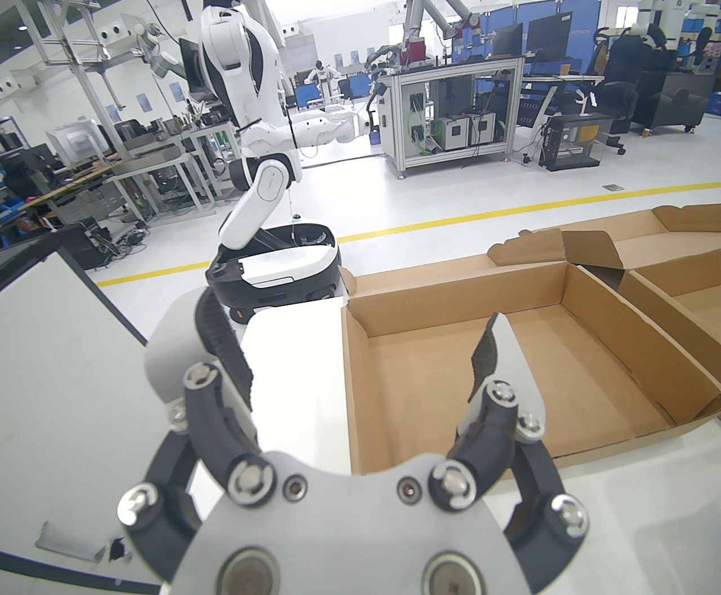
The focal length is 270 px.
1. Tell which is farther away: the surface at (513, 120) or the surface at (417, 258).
The surface at (513, 120) is deeper.
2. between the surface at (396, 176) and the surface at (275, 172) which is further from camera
The surface at (396, 176).
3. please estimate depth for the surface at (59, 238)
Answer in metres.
Somewhere near 2.4 m.
